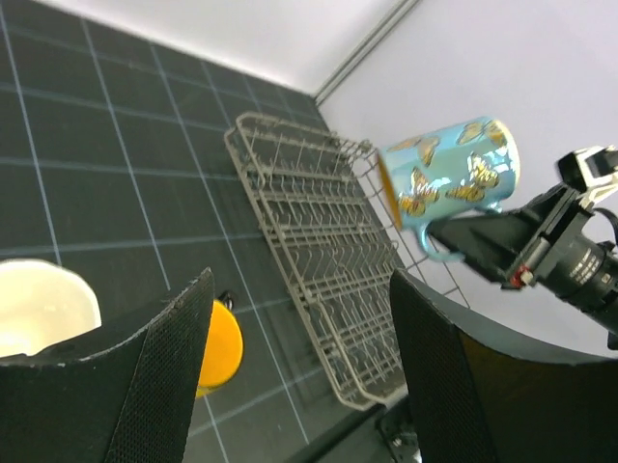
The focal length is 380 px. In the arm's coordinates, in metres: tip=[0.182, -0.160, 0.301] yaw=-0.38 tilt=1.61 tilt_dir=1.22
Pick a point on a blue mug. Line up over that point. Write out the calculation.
Blue mug: at (456, 169)
Where the gripper would land: (82, 436)
Error right in the picture ≈ 0.159 m
Error up in the picture ≈ 0.180 m
Picture right, in the arm's axes = (cos(yaw), sin(yaw)) = (cos(-0.38), sin(-0.38)) = (0.929, -0.371)
Picture up, in the arm's axes = (-sin(yaw), cos(yaw)) = (0.371, 0.929)
Move = error right * picture right + error up * picture up = 0.159 * (0.929, -0.371) + 0.180 * (0.371, 0.929) = (0.214, 0.108) m
Goal = tip + move = (0.182, -0.160) + (0.214, 0.108) = (0.396, -0.052) m
Length of the move = sqrt(0.214^2 + 0.108^2) = 0.240 m
Already lined up (within 0.02 m)? 0.240 >= 0.02, so no
